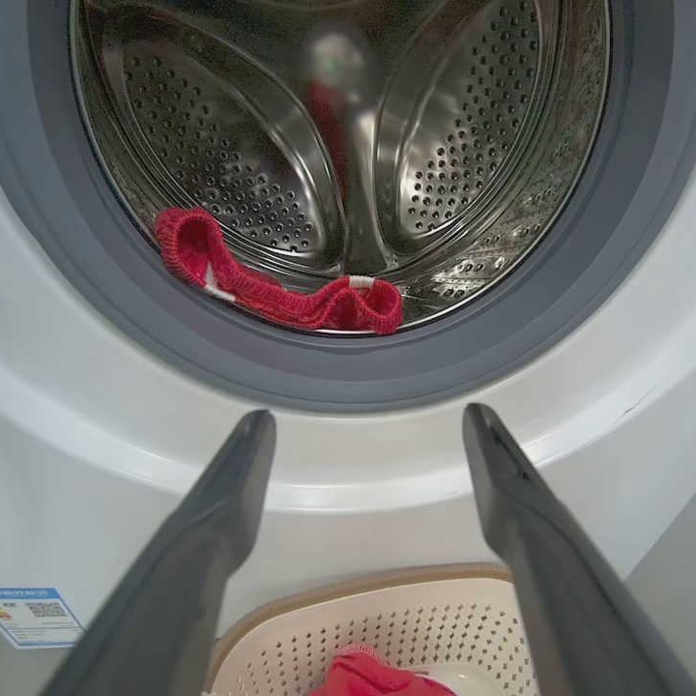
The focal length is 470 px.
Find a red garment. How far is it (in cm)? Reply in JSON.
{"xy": [356, 303], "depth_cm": 32.3}
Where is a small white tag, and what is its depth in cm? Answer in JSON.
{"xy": [29, 612], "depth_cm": 35.6}
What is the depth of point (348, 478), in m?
0.33
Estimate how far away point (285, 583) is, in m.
0.37
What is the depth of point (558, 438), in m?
0.32
